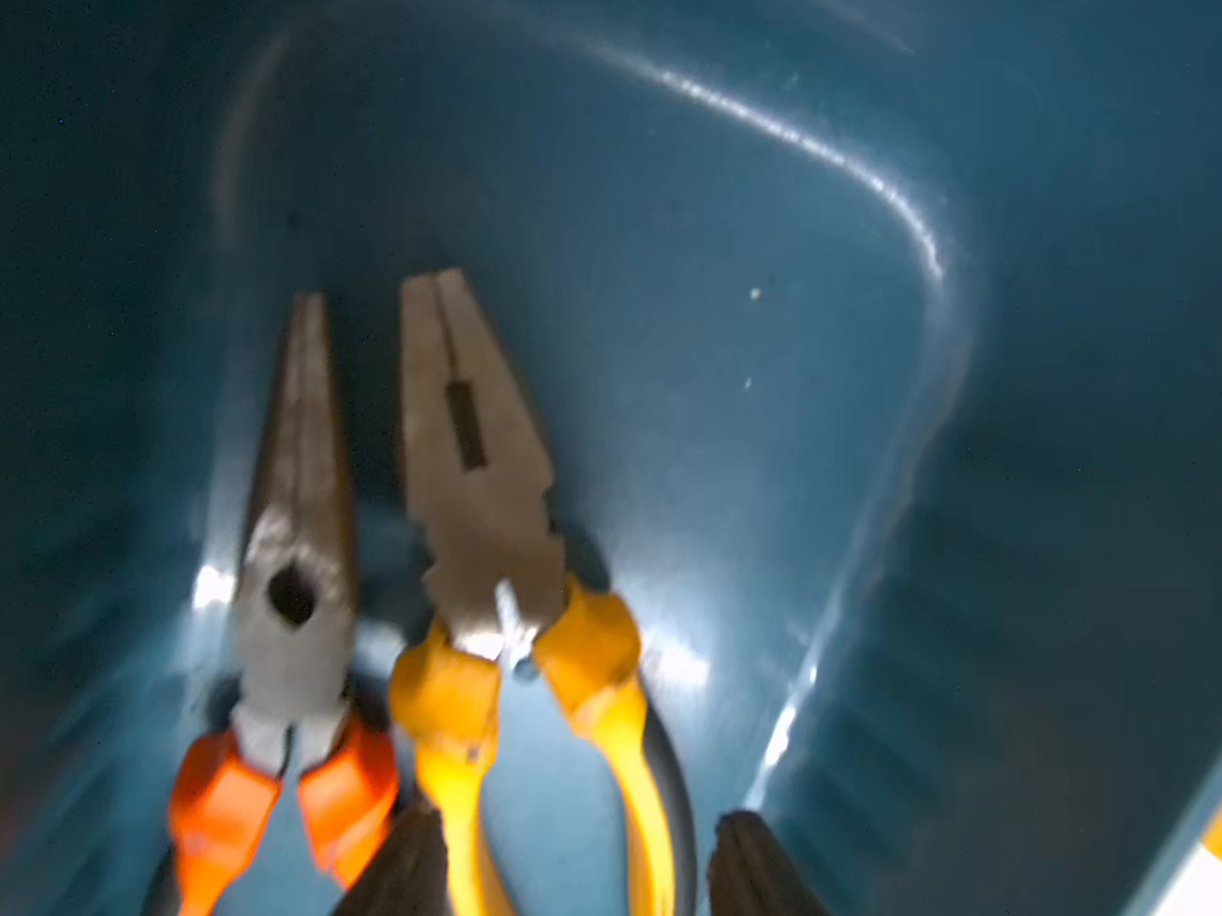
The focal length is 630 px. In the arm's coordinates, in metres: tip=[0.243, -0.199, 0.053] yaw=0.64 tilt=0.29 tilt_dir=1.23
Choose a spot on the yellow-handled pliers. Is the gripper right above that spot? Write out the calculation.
Yellow-handled pliers: at (513, 609)
Going straight down, the gripper lands at: (536, 681)
Error right in the picture ≈ -0.006 m
Error up in the picture ≈ 0.024 m
Picture right, in the arm's axes = (cos(yaw), sin(yaw)) = (cos(0.64), sin(0.64)) = (0.802, 0.597)
Picture up, in the arm's axes = (-sin(yaw), cos(yaw)) = (-0.597, 0.802)
Move = error right * picture right + error up * picture up = -0.006 * (0.802, 0.597) + 0.024 * (-0.597, 0.802) = (-0.019, 0.016) m
Target = tip + move = (0.243, -0.199) + (-0.019, 0.016) = (0.224, -0.183) m
Length of the move = sqrt((-0.019)^2 + 0.016^2) = 0.025 m
Lined up (within 0.02 m)? 0.025 >= 0.02, so no
